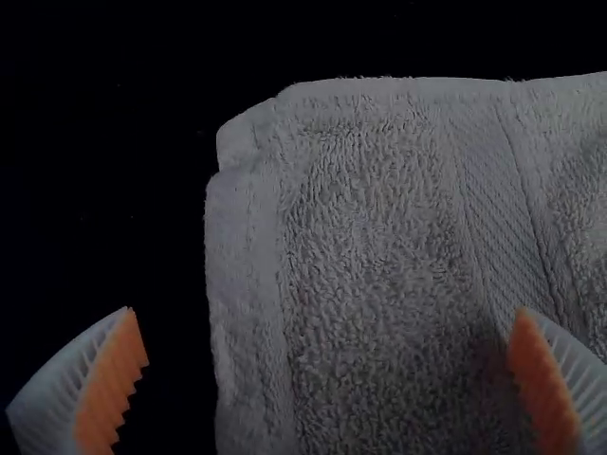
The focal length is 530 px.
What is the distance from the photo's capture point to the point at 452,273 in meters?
0.121

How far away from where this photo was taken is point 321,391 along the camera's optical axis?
0.111 m

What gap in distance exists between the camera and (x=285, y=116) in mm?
130

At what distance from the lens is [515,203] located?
12.8 cm

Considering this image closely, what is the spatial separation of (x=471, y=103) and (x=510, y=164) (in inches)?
0.82

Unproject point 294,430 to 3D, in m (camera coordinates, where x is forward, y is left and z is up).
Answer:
(0.107, 0.008, -0.042)

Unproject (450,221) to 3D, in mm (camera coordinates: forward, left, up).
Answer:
(126, -29, 4)

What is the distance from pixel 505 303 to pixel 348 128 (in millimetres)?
59

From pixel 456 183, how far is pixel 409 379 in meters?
0.051

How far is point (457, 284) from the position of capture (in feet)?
0.394

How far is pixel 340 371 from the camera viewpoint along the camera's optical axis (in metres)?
0.112

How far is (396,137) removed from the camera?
13.2 centimetres

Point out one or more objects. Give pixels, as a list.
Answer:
- smooth woven band [493,209]

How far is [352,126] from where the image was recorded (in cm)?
13.2

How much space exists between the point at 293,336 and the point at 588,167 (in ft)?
0.306
